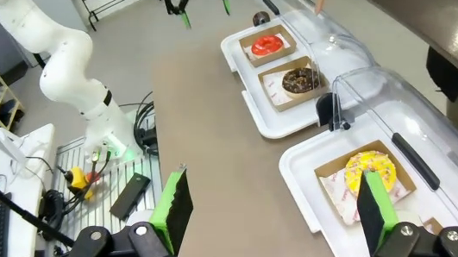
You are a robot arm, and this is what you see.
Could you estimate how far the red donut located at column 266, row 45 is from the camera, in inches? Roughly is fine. The red donut located at column 266, row 45 appears at a camera distance of 35in.
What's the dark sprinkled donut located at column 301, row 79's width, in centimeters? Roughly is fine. The true width of the dark sprinkled donut located at column 301, row 79 is 9cm.
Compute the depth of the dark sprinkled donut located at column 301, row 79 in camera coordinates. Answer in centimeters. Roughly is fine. From the viewpoint of this photo, the dark sprinkled donut located at column 301, row 79 is 76cm away.
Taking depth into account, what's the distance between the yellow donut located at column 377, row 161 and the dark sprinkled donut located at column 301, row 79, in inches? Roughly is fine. A string stretched from the yellow donut located at column 377, row 161 to the dark sprinkled donut located at column 301, row 79 would measure 12in.
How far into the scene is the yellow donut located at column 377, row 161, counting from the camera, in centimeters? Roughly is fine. The range from the camera to the yellow donut located at column 377, row 161 is 53cm.
